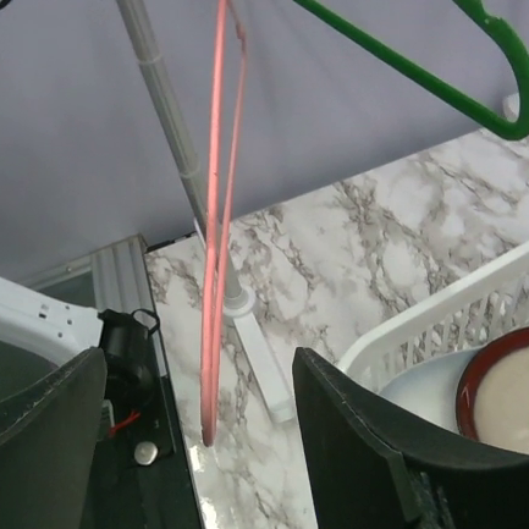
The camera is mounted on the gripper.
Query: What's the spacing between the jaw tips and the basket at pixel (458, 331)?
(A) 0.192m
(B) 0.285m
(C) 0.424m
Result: (C) 0.424m
